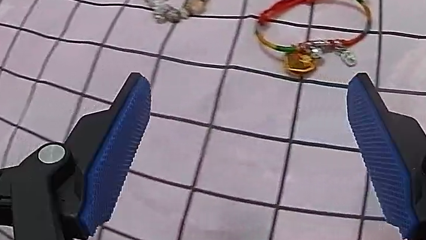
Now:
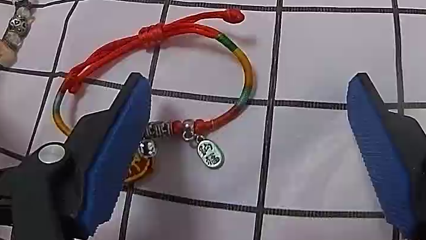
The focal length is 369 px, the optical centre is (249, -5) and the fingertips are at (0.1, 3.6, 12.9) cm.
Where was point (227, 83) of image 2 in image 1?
[355, 22]
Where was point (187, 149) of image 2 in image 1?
[336, 56]
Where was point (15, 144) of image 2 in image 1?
[215, 60]
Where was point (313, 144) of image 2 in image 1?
[403, 55]
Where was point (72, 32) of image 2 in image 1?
out of view
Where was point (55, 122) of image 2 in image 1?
[260, 42]
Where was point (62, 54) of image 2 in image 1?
[248, 5]
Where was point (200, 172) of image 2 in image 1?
[344, 68]
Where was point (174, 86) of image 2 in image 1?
[325, 23]
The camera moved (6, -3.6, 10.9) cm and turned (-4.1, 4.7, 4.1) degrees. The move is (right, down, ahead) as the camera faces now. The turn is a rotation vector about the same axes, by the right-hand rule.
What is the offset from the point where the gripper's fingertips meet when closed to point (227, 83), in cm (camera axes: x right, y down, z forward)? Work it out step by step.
In image 1: (355, 22)
Lens distortion: too large to triangulate
Depth ≈ 13.2 cm
Right of the camera = (x − centre x) × depth / focal length = (227 − 249) × 13.2 / 369 = -0.8 cm
Down from the camera = (y − centre y) × depth / focal length = (83 − (-5)) × 13.2 / 369 = 3.1 cm
Offset = (right, down, depth) − fingertips = (-0.8, 3.1, 13.2) − (0.1, 3.6, 12.9) = (-0.9, -0.5, 0.3) cm
Between the fingers? yes
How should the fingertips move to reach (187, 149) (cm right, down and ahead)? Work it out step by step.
In image 1: (336, 56)
Lens distortion: too large to triangulate
Depth ≈ 12.0 cm
Right of the camera ≈ -2.2 cm
Down from the camera ≈ 5.4 cm
Offset = (right, down, depth) − fingertips = (-2.2, 5.4, 12.0) − (0.1, 3.6, 12.9) = (-2.3, 1.8, -0.9) cm
Between the fingers? maybe
